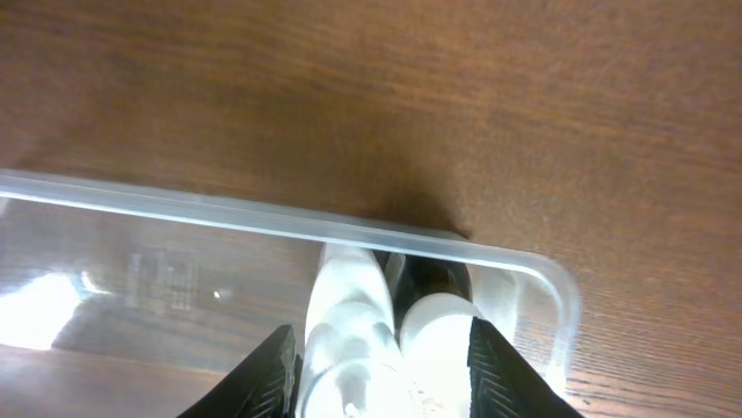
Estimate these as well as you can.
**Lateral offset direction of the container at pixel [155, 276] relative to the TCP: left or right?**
Left, that's it.

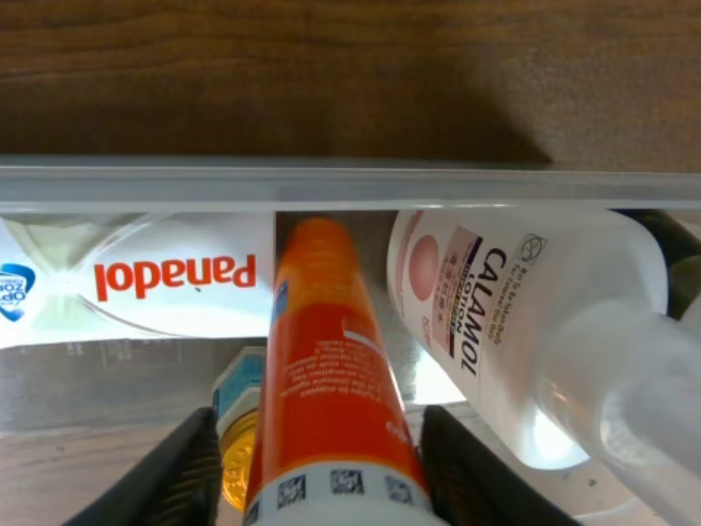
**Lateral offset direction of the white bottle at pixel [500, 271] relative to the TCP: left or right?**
Right, that's it.

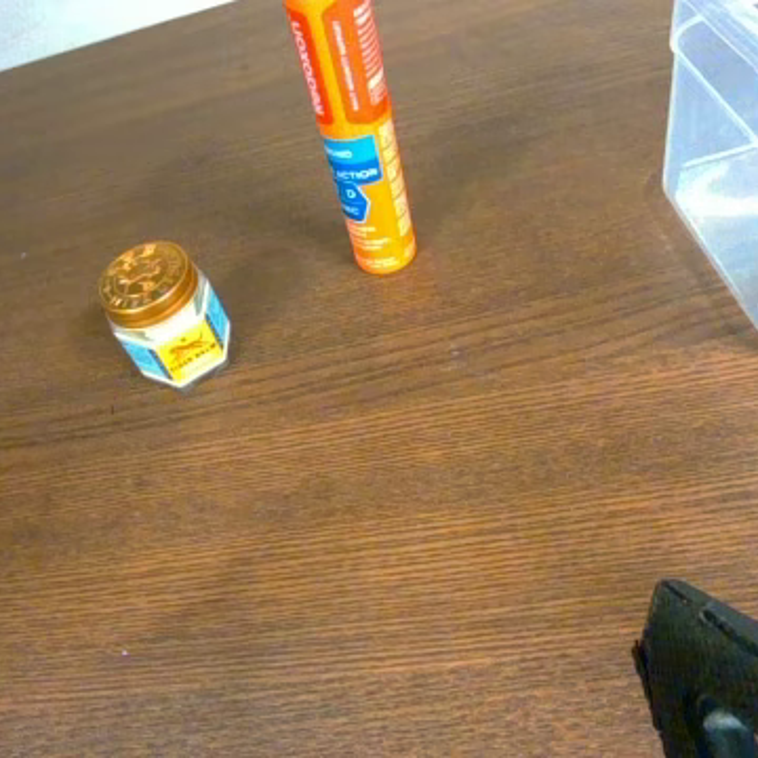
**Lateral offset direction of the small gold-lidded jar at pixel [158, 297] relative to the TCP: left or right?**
Left, that's it.

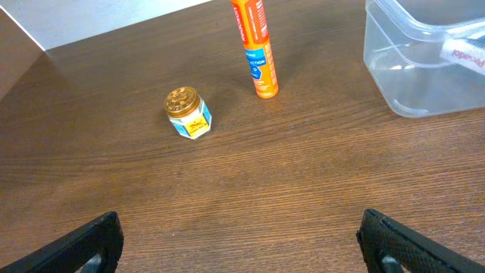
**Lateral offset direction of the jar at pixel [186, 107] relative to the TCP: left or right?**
Left, that's it.

